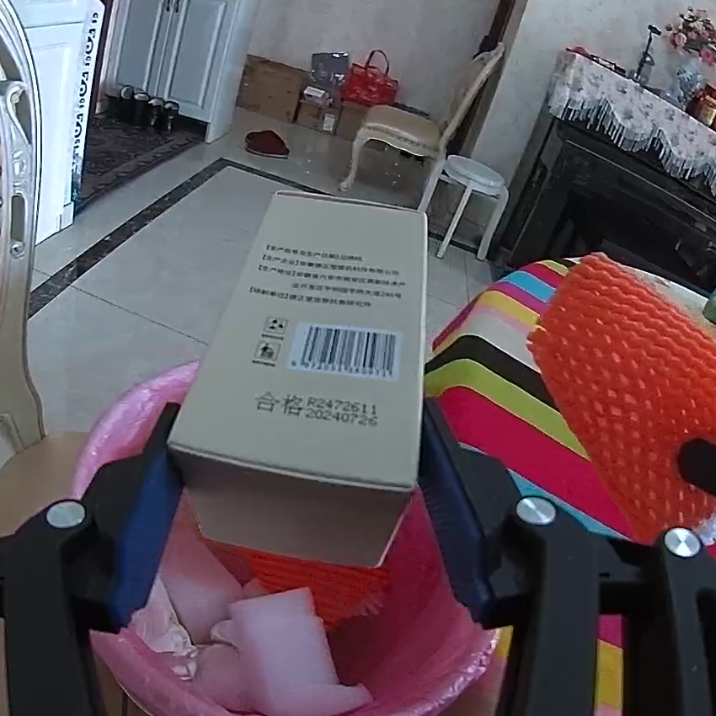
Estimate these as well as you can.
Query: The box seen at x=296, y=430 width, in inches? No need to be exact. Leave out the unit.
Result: 2
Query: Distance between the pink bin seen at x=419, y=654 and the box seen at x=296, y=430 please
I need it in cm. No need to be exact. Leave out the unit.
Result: 26
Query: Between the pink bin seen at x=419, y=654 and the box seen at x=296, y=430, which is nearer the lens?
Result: box
